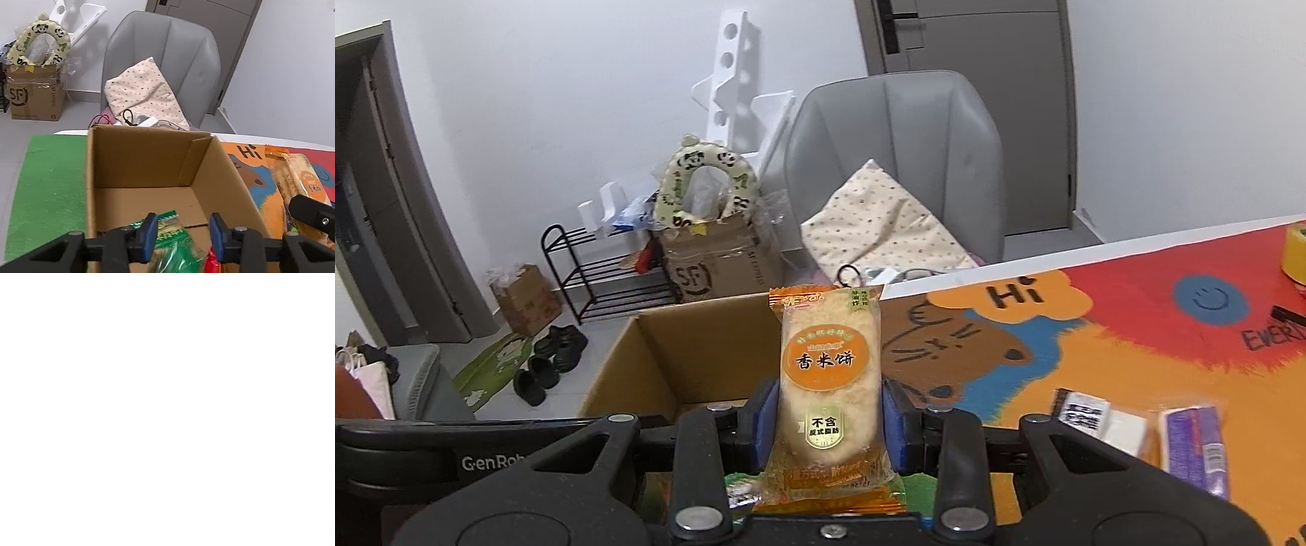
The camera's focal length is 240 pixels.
**Question:** Can you tell if point <216, 98> is more than 60 inches away from the camera? Answer yes or no.
**Answer:** Yes

**Question:** Camera-to-point <197, 98> range? Give it in inches. Reply in plain English.
**Answer:** Looks like 38.1 inches.

**Question:** Tell me how far into the scene the cardboard box @ <153, 158> sits, measured from the camera. Give it in inches. Reply in plain English.
**Answer:** It's 11.8 inches away.

**Question:** Checking: how far is point <112, 129> from my camera right now? Give it in inches. Reply in plain English.
**Answer:** Depth: 10.3 inches.

**Question:** What is the depth separation between point <108, 267> and point <53, 24>, the farther of the two? Give it in inches. Reply in plain English.
**Answer:** Just about 43.6 inches.

**Question:** Looking at this photo, would you say point <256, 149> is nearer to the camera than the green snack bag @ <177, 260>? Answer yes or no.
**Answer:** No

**Question:** Length of the straight line joining point <112, 129> and the green snack bag @ <177, 260>? Give it in inches. Reply in plain English.
**Answer:** Around 6.2 inches.

**Question:** Estimate the camera's range to point <31, 2>. Give it in inches. Reply in plain English.
**Answer:** Approximately 50.5 inches.

